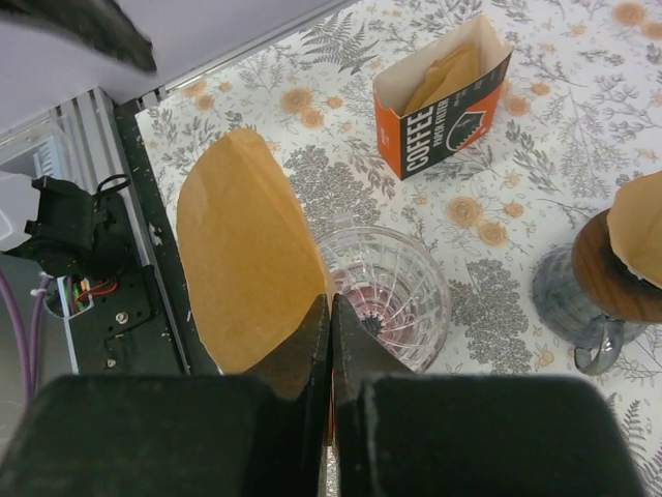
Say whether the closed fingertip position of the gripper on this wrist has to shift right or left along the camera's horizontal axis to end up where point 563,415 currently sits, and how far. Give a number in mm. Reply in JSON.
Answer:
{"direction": "right", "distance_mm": 20}

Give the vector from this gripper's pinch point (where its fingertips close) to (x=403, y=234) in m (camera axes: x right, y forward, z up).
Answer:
(0.082, 0.321, 0.041)

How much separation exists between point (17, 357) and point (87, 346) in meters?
0.103

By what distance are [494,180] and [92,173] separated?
1.825ft

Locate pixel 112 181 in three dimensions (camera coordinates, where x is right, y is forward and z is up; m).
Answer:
(-0.319, 0.575, 0.102)

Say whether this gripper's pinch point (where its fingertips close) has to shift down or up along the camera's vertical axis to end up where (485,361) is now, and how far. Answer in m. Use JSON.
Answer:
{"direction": "down", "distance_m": 0.093}

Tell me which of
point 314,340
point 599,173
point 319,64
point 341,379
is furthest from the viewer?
point 319,64

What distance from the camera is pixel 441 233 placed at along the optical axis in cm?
47.0

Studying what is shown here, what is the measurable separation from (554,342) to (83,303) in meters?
0.561

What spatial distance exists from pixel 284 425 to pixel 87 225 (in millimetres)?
463

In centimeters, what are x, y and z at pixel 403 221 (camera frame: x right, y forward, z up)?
(8.2, 48.2, 3.8)

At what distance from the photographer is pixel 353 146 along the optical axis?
0.527 meters

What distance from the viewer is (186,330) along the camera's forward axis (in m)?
0.495

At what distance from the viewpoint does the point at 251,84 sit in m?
0.593

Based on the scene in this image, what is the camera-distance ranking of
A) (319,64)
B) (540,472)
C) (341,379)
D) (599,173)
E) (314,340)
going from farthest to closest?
(319,64), (599,173), (314,340), (341,379), (540,472)

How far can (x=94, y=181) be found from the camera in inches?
22.90

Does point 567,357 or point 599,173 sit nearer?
point 567,357

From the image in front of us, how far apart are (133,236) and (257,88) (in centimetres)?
27.2

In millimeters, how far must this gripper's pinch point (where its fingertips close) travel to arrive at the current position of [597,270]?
277

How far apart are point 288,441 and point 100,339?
1.745 ft

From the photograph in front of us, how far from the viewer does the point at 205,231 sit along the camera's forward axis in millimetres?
153

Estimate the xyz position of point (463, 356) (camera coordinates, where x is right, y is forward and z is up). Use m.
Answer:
(0.134, 0.422, -0.108)

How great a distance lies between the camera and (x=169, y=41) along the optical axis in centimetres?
62.4

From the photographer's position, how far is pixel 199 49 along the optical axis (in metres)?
0.652

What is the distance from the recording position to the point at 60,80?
2.016ft

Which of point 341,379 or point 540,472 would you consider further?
point 341,379

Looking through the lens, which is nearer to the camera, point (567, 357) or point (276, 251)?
point (276, 251)
